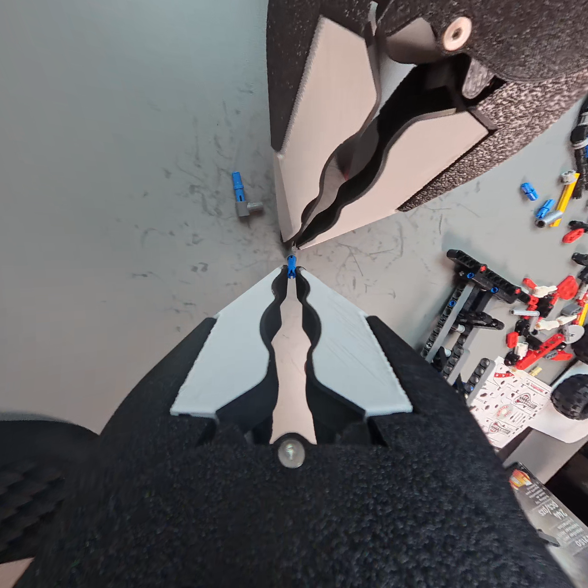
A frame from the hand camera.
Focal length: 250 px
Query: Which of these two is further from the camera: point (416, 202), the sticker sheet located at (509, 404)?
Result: sticker sheet located at (509, 404)
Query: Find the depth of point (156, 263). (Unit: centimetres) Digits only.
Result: 15.1
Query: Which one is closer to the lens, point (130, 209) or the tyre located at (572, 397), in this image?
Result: point (130, 209)
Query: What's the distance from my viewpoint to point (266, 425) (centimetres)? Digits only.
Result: 21.8
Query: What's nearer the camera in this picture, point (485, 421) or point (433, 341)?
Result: point (433, 341)
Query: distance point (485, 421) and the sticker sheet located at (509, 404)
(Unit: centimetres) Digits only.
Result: 3.4
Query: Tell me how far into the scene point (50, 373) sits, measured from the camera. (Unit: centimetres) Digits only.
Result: 16.1
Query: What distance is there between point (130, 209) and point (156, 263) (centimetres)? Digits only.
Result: 3.2
